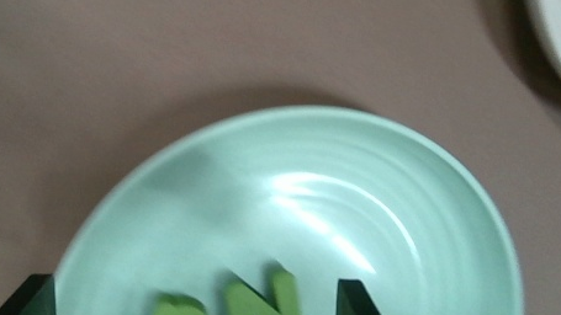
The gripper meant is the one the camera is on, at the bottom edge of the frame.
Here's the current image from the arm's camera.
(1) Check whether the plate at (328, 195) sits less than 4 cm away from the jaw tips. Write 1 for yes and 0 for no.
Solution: 0
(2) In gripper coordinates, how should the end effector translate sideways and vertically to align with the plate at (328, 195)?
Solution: right by 5.4 cm, then up by 2.6 cm
